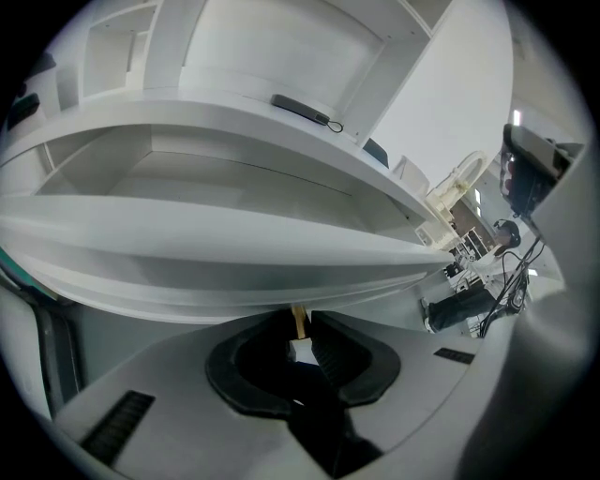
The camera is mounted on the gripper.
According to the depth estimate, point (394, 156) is 731 millimetres from the camera.
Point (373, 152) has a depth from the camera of 660 millimetres.
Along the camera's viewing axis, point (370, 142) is 623 millimetres out.
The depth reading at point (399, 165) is 779 millimetres.
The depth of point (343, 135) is 399 millimetres.
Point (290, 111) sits 278 millimetres from the camera.
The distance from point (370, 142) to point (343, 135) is 368 millimetres.
